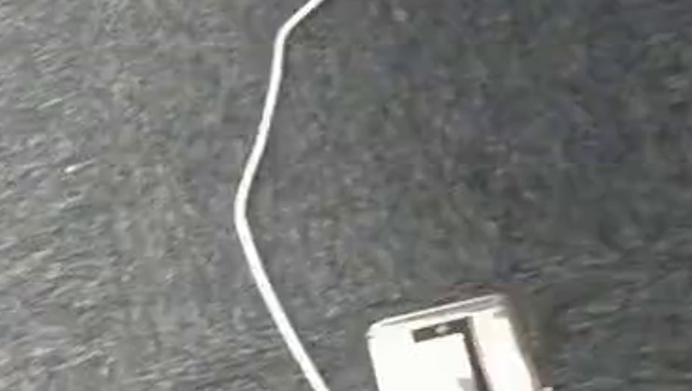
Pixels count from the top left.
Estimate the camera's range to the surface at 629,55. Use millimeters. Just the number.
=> 677
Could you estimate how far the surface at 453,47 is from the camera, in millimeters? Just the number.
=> 690
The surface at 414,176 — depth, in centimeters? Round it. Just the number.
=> 66
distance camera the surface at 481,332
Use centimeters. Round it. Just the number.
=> 61
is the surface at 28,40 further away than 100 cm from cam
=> No
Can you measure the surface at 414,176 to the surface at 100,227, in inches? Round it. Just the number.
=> 10
